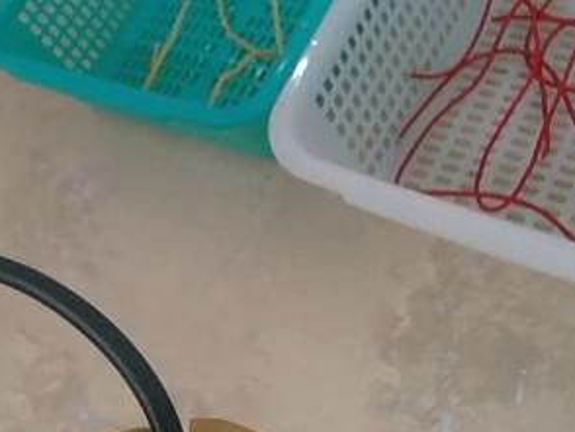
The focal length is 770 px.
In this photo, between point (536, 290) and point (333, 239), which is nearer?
point (536, 290)

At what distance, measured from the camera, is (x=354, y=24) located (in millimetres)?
450

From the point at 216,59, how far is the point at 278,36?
0.056m

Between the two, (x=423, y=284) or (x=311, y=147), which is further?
(x=423, y=284)

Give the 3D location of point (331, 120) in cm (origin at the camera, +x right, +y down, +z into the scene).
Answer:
(2.4, -5.5, 44.9)

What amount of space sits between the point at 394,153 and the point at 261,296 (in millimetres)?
123

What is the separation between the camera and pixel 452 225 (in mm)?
363

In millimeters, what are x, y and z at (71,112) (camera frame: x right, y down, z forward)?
(-180, -87, 624)

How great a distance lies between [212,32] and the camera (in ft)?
1.996

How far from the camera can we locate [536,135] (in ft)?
1.585

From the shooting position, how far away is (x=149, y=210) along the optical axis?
0.552 meters

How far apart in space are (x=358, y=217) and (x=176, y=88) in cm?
18.9

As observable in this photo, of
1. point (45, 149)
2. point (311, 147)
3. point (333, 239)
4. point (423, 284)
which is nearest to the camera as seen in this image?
point (311, 147)

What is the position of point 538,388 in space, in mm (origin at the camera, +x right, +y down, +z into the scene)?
(128, 88, 423)

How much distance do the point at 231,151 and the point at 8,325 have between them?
0.205 meters

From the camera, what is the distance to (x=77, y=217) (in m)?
0.567

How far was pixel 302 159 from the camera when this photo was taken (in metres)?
0.404

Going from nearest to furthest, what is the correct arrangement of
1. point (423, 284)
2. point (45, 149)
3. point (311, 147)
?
1. point (311, 147)
2. point (423, 284)
3. point (45, 149)

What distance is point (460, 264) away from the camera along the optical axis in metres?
0.466

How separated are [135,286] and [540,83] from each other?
291 millimetres

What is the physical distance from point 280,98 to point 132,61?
0.787 ft

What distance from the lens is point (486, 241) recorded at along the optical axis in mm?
356

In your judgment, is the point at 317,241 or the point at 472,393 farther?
the point at 317,241
